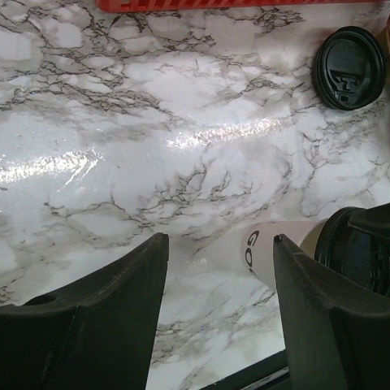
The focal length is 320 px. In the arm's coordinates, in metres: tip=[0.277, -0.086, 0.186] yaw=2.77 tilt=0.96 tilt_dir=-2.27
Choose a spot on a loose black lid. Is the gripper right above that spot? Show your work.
Loose black lid: pixel (349, 67)
Spot straight below the gripper: (151, 219)
Gap right in the image ≈ 0.227 m
Gap up in the image ≈ 0.178 m
Image right, in the arm's axes = (cos(yaw), sin(yaw)) = (cos(2.77), sin(2.77)) = (-0.932, 0.363)
Image up, in the arm's axes = (-sin(yaw), cos(yaw)) = (-0.363, -0.932)
Move = gap right * image right + gap up * image up = 0.227 * (-0.932, 0.363) + 0.178 * (-0.363, -0.932) = (-0.276, -0.083) m
New position = tip + move = (0.277, -0.086) + (-0.276, -0.083) = (0.001, -0.169) m
Length of the move = sqrt((-0.276)^2 + (-0.083)^2) = 0.288 m
Lined up (within 0.02 m)? 0.288 >= 0.02, so no
